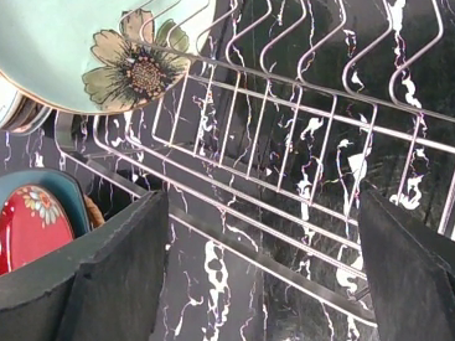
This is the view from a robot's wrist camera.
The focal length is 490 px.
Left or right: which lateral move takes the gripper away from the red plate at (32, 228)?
Right
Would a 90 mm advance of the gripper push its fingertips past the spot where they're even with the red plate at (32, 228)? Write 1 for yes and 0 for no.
0
